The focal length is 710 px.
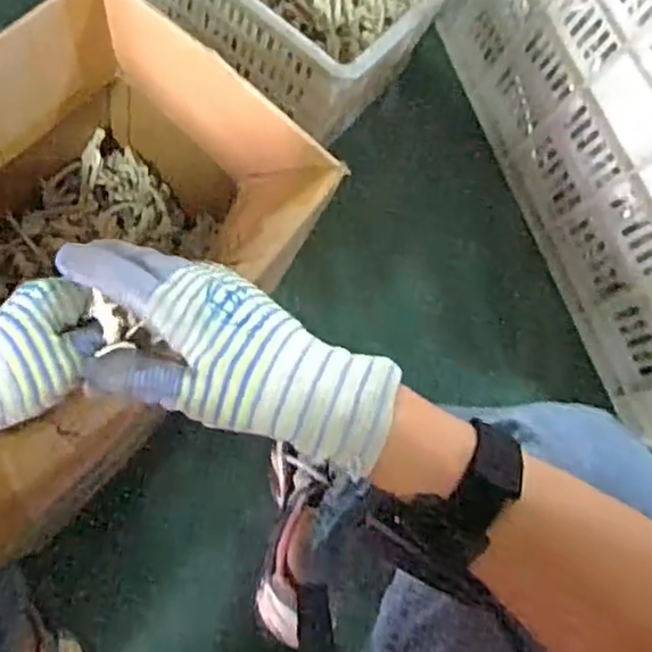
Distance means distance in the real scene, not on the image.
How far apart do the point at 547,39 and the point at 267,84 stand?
0.355 metres

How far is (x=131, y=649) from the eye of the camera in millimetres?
798

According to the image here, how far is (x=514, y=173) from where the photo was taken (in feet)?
3.332

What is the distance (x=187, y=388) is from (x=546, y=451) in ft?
0.688

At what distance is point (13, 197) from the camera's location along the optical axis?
28.72 inches

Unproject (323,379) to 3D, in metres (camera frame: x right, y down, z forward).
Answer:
(-0.004, 0.023, 0.381)

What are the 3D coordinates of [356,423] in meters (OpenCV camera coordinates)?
(0.011, 0.042, 0.374)

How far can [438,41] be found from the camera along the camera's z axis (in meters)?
1.048

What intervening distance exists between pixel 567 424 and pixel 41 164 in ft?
1.882

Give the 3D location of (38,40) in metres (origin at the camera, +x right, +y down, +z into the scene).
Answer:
(-0.246, -0.244, 0.543)

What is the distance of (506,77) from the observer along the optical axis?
992 millimetres

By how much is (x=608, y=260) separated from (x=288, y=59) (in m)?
0.457

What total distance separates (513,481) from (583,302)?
2.165 ft

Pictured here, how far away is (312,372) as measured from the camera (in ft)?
1.251

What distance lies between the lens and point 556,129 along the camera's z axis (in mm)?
935

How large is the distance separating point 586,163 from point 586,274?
0.143 m

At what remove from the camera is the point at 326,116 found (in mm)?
814

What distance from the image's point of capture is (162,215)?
2.684ft
